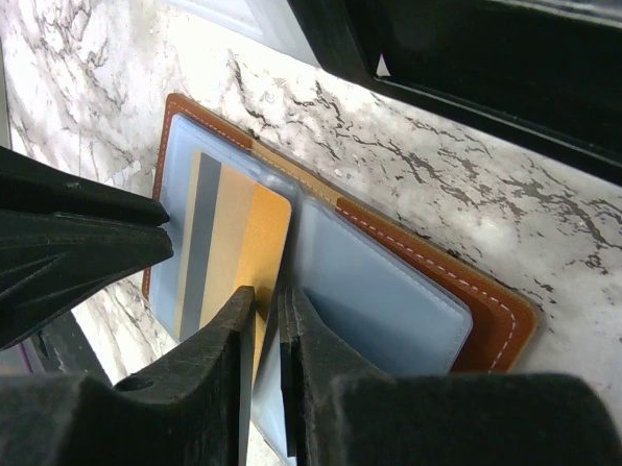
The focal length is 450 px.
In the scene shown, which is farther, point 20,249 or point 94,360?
point 94,360

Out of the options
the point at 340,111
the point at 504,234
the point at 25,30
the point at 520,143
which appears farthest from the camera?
the point at 25,30

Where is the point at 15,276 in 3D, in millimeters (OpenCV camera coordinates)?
(-102, 15, 150)

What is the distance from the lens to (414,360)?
118mm

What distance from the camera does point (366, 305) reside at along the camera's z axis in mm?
127

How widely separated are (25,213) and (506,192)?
156 millimetres

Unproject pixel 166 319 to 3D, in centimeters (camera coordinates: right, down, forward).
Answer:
(-6.8, 4.0, 20.7)

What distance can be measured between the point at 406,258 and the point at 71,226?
11.0cm

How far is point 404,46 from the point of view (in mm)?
69

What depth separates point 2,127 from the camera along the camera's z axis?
0.376 metres

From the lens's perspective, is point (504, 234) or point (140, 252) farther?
point (140, 252)

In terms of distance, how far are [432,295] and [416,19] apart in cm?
6.8

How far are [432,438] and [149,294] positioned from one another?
20.8 cm

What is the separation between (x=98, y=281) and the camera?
0.559 ft

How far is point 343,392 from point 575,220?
0.260 feet

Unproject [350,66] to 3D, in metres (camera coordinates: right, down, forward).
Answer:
(0.007, -0.029, 0.079)

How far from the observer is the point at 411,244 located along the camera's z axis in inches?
4.61

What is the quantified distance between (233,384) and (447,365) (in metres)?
0.054

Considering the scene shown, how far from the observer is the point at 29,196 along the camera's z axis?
15.3 centimetres

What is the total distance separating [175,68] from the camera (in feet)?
0.602

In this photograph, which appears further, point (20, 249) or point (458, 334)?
point (20, 249)

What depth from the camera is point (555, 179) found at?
0.308 feet

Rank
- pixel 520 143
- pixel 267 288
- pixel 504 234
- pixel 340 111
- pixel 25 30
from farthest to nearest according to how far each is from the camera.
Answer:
pixel 25 30 > pixel 267 288 > pixel 340 111 > pixel 504 234 > pixel 520 143
